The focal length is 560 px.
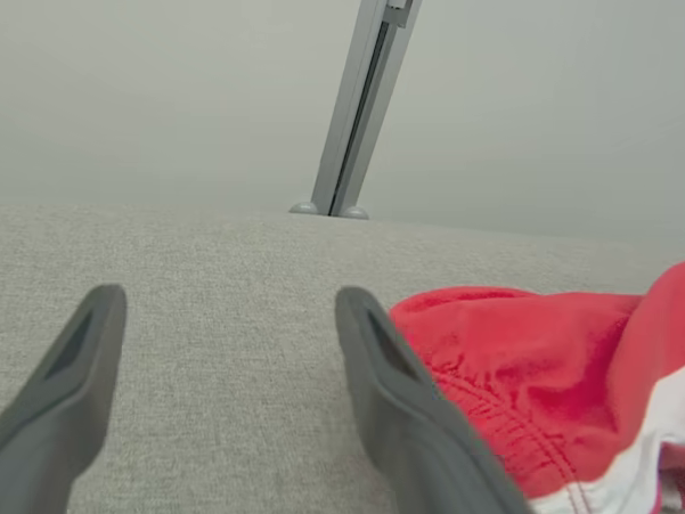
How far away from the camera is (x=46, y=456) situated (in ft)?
0.217

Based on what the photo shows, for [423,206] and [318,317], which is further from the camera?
[423,206]

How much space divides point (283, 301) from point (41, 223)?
16.0 centimetres

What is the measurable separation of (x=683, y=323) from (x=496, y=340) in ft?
0.334

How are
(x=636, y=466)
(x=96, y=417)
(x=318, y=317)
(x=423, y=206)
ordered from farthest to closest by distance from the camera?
1. (x=423, y=206)
2. (x=318, y=317)
3. (x=636, y=466)
4. (x=96, y=417)

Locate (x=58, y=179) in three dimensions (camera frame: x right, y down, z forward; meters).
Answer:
(-0.334, -0.093, 0.628)

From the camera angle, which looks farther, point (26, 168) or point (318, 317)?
point (26, 168)

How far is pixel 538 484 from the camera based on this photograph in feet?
0.508

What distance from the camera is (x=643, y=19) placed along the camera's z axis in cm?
72.8

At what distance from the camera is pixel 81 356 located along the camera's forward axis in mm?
80

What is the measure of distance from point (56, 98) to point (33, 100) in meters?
0.025

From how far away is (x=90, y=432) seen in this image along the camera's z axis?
0.078 m

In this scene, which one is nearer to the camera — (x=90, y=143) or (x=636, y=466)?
(x=636, y=466)

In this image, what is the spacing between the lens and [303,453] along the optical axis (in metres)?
0.214

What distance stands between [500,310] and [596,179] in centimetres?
69.8

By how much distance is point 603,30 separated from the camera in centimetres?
72.2

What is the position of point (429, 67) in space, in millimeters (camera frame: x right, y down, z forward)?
(101, -224, 690)

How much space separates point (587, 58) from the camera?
0.737 metres

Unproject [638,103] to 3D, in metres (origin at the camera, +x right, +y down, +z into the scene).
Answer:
(0.377, -0.198, 0.786)

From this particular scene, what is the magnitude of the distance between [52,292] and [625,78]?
746mm

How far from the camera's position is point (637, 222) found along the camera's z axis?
0.892 m

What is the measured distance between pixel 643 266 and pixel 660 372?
0.920 feet

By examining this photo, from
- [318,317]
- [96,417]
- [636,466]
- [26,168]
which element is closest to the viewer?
[96,417]
